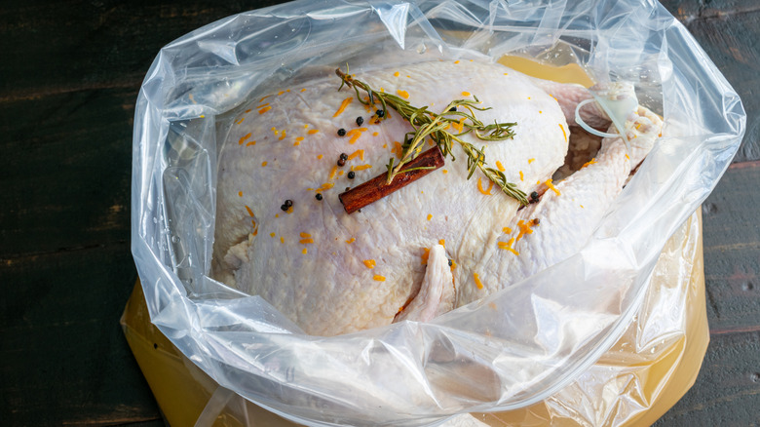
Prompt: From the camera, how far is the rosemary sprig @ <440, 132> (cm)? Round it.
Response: 55 cm

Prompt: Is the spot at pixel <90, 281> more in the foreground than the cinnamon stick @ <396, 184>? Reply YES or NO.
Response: NO

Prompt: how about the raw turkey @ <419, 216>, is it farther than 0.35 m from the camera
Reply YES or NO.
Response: YES

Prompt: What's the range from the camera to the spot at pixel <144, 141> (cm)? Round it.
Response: 58 cm

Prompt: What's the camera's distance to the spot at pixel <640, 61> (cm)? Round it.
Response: 64 cm

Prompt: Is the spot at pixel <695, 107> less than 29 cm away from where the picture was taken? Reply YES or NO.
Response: NO

